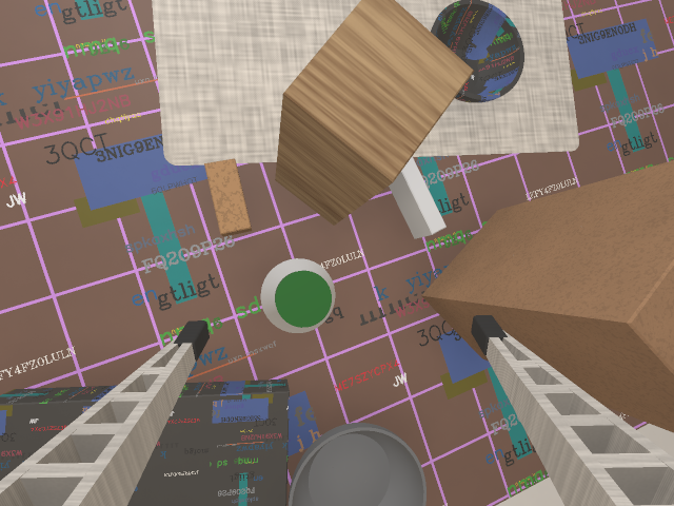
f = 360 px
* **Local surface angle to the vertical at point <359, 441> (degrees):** 89 deg
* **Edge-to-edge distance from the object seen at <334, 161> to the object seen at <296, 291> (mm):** 41 mm
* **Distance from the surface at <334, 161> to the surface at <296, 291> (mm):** 70 mm
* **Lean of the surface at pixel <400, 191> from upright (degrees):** 0 deg
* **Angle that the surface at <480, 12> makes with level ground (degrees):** 76 deg
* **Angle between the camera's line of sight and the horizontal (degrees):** 78 deg
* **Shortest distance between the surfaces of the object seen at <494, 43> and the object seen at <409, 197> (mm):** 63 mm
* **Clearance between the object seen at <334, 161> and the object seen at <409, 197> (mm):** 5 mm
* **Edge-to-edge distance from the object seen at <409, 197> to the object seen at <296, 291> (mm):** 92 mm
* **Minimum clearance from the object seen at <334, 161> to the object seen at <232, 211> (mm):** 27 mm
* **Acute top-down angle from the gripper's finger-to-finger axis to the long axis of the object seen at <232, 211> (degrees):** 78 deg
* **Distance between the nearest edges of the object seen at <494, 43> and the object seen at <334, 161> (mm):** 69 mm
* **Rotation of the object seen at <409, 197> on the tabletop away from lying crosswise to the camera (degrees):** 63 deg
